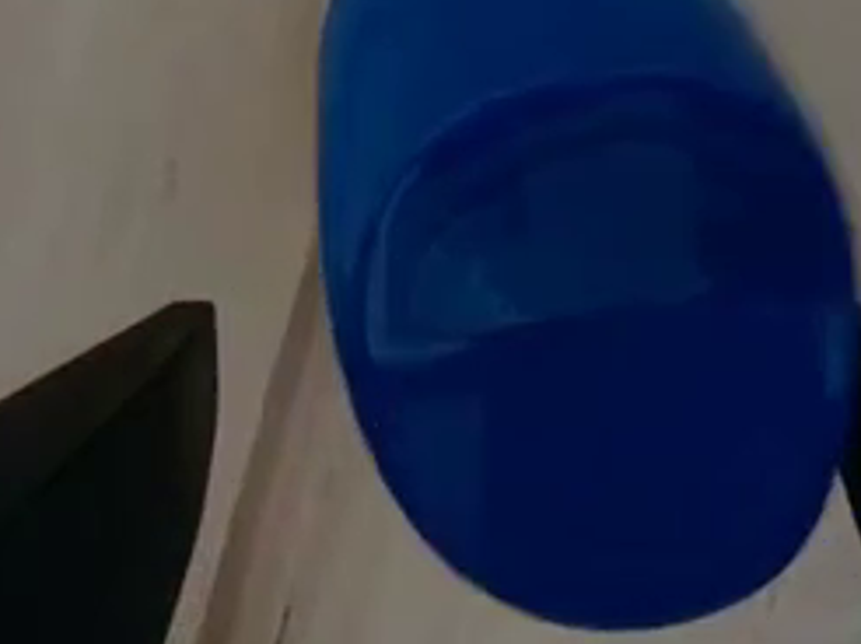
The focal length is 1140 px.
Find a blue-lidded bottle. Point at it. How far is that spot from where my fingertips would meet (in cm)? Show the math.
Where the fingertips would meet: pixel (543, 371), depth ≈ 11.0 cm
Blue-lidded bottle: pixel (589, 278), depth ≈ 8.1 cm
Forward = object depth − fingertip depth = 8.1 − 11.0 = -2.9 cm
Right of the fingertips ≈ 0.1 cm
Down from the fingertips ≈ -1.2 cm
Total distance = √(forward² + right² + down²) = √((-2.9)² + 0.1² + (-1.2)²) = 3.1 cm
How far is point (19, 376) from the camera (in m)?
0.180
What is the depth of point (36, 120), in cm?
17.1
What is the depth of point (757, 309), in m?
0.082
